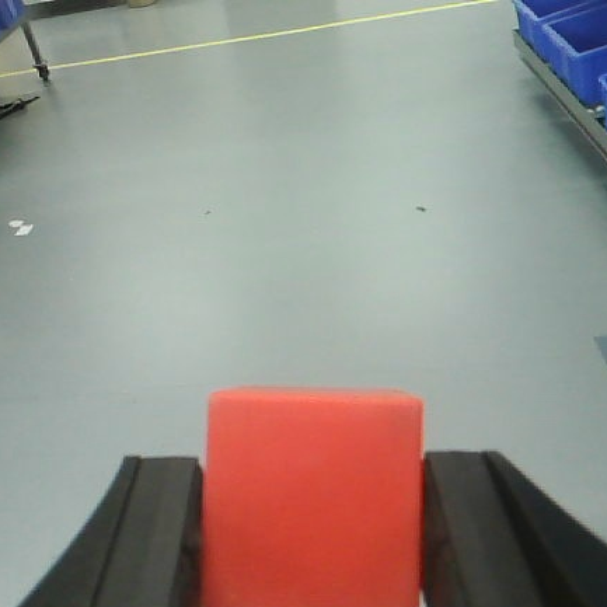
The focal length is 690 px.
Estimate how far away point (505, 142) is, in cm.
233.8
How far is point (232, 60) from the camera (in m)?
3.490
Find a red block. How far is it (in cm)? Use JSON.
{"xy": [314, 477], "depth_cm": 11.6}
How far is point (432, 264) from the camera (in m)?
1.861
